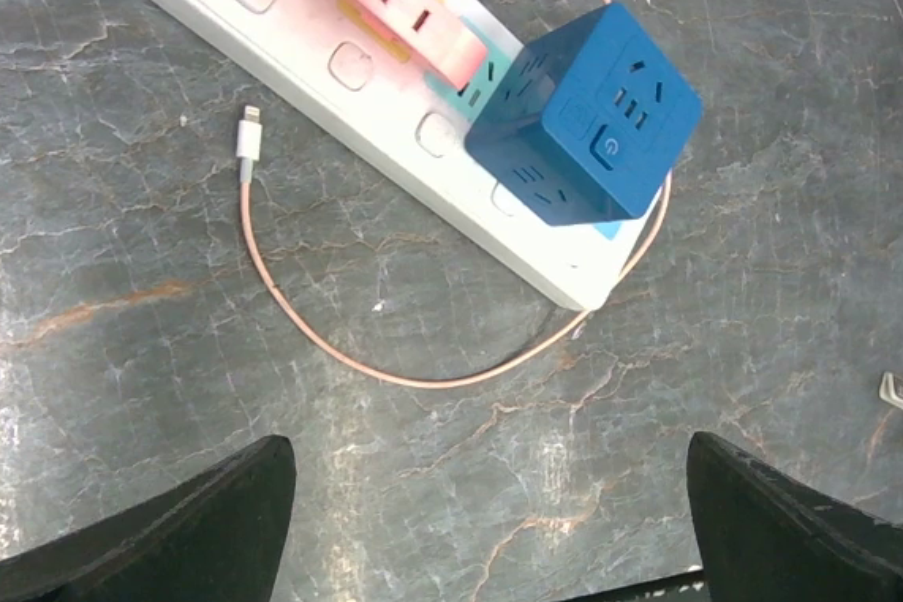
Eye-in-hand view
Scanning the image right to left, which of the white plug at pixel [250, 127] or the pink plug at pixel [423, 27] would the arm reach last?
the white plug

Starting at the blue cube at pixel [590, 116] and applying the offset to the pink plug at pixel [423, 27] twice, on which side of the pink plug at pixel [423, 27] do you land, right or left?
left

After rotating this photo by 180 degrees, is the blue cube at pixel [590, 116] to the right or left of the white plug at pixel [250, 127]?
left

